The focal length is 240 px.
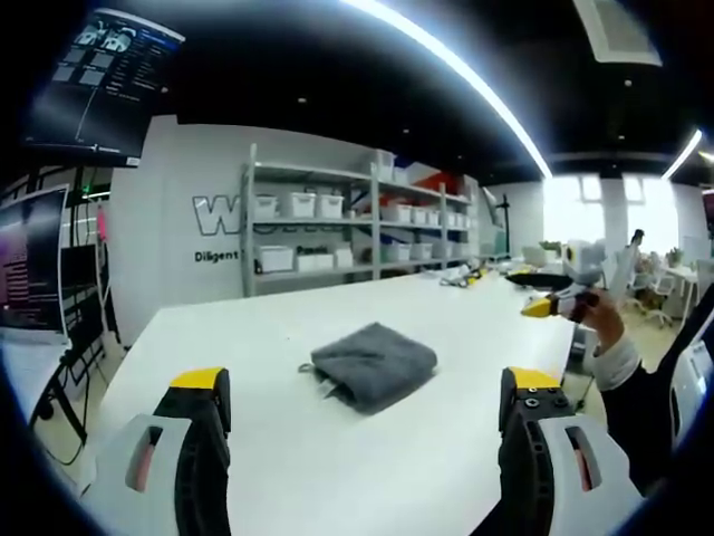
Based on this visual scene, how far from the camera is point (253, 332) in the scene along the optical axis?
25.21 inches

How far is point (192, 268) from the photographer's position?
2186 millimetres

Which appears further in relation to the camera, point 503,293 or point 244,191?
point 244,191

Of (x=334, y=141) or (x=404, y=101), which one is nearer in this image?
(x=404, y=101)

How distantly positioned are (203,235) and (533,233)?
23.026ft

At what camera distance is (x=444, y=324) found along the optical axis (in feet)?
2.26

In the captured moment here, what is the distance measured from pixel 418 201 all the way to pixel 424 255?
128.0 cm

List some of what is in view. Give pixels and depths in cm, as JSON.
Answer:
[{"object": "table", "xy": [279, 324], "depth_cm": 72.0}]

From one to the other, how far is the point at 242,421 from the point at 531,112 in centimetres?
430.7

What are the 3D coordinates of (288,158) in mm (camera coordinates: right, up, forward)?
(-987, 1463, 2848)

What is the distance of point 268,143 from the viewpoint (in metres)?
2.65

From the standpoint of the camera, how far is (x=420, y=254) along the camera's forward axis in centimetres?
373.5

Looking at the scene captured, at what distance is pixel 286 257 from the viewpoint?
2541 millimetres

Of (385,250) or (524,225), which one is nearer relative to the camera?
(385,250)

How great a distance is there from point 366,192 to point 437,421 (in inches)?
142.20

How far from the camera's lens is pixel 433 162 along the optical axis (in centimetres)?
458.7

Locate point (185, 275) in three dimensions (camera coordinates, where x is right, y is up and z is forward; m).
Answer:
(-1.979, -0.094, 2.131)

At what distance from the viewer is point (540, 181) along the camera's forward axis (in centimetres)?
471.4
